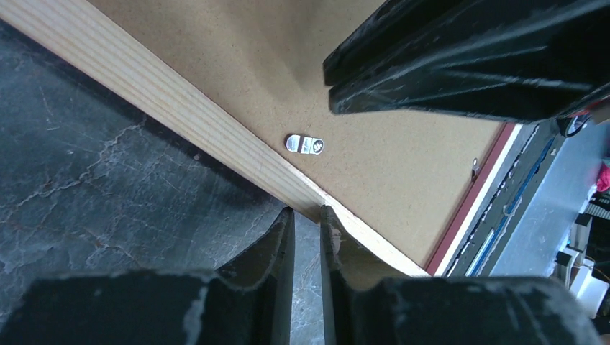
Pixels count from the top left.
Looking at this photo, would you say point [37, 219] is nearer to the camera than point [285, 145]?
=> yes
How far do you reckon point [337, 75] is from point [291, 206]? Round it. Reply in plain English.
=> ~6 cm
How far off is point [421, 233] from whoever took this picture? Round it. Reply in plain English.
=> Around 24 cm.
